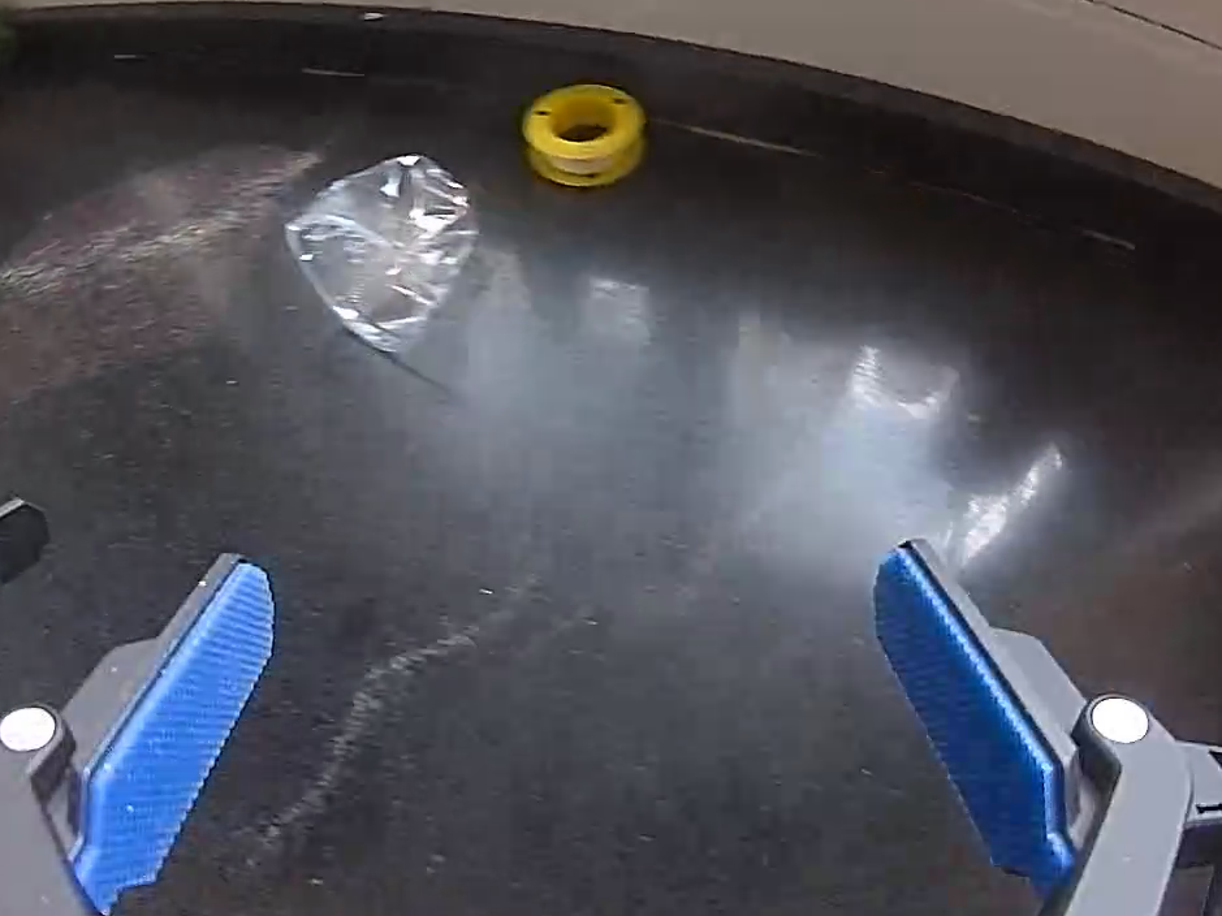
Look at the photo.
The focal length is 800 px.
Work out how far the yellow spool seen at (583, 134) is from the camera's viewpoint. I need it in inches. 15.7 in.
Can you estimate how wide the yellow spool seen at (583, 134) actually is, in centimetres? 5.8 cm.
